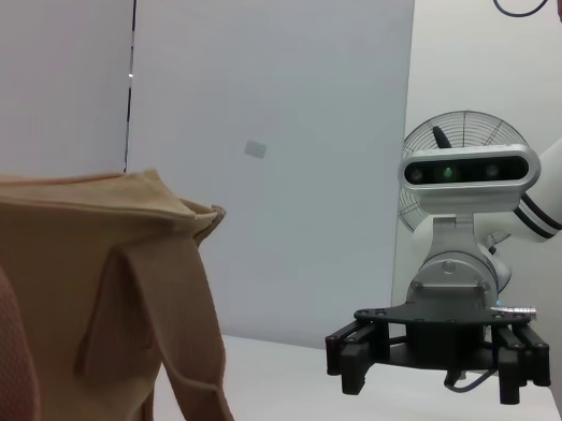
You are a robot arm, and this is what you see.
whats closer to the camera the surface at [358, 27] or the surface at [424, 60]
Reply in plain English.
Of the surface at [358, 27] and the surface at [424, 60], the one in front from the camera's view is the surface at [358, 27].
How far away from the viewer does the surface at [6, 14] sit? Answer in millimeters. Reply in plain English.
The scene depth at the surface at [6, 14] is 715 millimeters.
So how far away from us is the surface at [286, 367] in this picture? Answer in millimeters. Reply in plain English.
From the lens, the surface at [286, 367] is about 781 millimeters away.
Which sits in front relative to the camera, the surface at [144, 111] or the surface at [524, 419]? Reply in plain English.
Out of the surface at [144, 111] and the surface at [524, 419], closest to the camera is the surface at [524, 419].
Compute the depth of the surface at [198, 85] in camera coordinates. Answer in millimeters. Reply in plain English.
The camera sees the surface at [198, 85] at a depth of 912 millimeters.
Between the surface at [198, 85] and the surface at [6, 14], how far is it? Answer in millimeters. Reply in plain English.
Measured in 3D, the distance from the surface at [6, 14] to the surface at [198, 85] is 270 millimeters.
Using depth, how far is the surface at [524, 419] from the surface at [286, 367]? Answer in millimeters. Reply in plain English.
As the crow flies, the surface at [524, 419] to the surface at [286, 367] is 268 millimeters.
